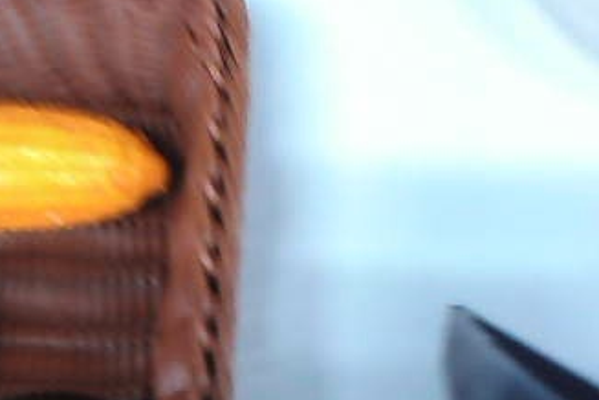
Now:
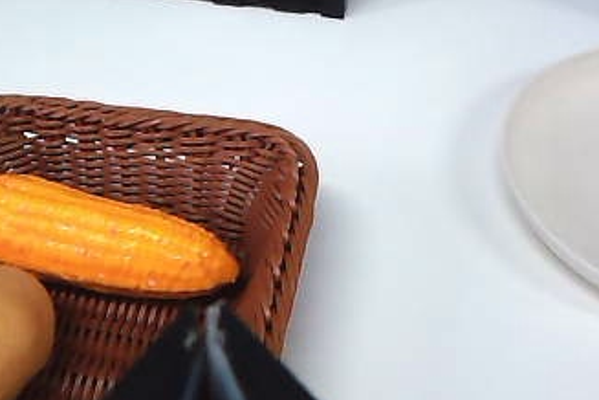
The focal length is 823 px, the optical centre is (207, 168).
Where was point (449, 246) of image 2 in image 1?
[439, 51]
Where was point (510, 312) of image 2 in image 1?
[526, 134]
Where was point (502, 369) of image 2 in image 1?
[523, 217]
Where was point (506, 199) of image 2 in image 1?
out of view
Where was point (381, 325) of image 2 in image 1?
[363, 184]
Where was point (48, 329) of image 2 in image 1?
out of view
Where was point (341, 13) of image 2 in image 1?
out of view
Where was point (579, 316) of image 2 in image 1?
out of view
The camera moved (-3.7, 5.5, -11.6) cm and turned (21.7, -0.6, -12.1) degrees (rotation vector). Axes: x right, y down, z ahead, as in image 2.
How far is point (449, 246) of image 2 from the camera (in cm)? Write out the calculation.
Same point in image 1: (439, 51)
Lens distortion: small
Without the rotation = (439, 51) rotated by (-21.7, 0.6, 12.1) degrees = (442, 420)
Parallax in y = 420 − 246 = 174 px
Pixels from centre = 420 − 168 = 252 px
Depth = (focal length × move down − pixels from centre × move ahead) / parallax = (823 × 5.5 − 252 × (-11.6)) / 174 = (4526.5 − (-2923.2)) / 174 = 7449.7 / 174 = 42.8 cm
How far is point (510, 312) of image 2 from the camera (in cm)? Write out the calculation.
Same point in image 1: (526, 134)
Lens distortion: small
Without the rotation = (526, 134) rotated by (-21.7, 0.6, 12.1) degrees = (526, 532)
Parallax in y = 532 − 312 = 220 px
Pixels from centre = 532 − 168 = 364 px
Depth = (focal length × move down − pixels from centre × move ahead) / parallax = (823 × 5.5 − 364 × (-11.6)) / 220 = (4526.5 − (-4222.4)) / 220 = 8748.9 / 220 = 39.8 cm
